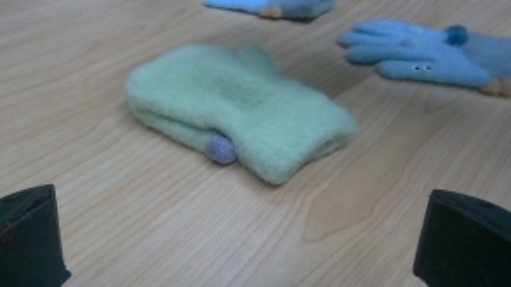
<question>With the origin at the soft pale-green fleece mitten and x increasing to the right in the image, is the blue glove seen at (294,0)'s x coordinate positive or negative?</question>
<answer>positive</answer>
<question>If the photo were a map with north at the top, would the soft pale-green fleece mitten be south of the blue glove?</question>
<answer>yes</answer>
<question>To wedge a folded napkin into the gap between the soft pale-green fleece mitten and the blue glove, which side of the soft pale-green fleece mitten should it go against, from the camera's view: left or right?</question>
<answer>right</answer>
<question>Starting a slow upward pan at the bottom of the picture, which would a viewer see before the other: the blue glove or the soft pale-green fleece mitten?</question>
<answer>the soft pale-green fleece mitten</answer>
